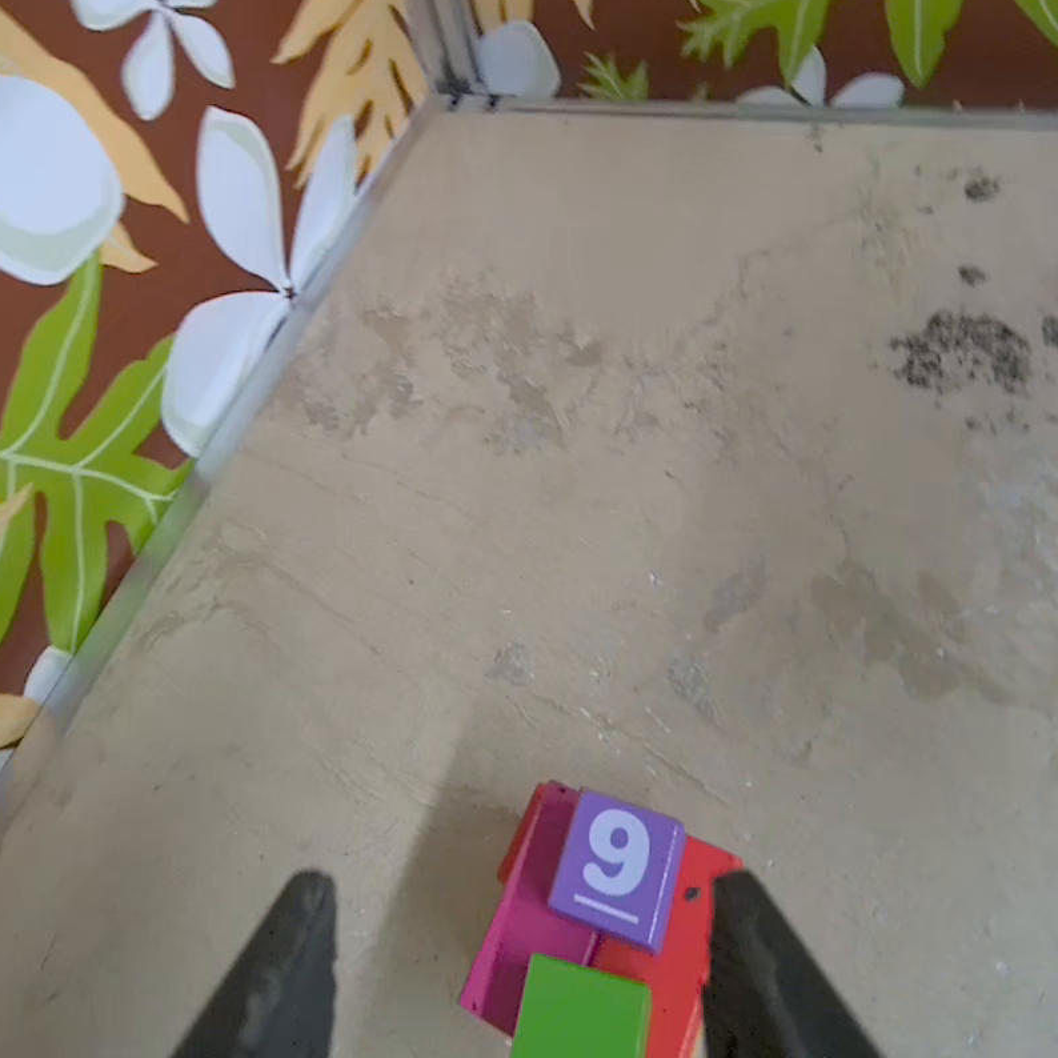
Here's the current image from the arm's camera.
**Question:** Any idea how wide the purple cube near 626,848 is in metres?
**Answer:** ~0.029 meters.

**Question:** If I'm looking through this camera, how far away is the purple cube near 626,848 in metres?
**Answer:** ~0.238 meters.

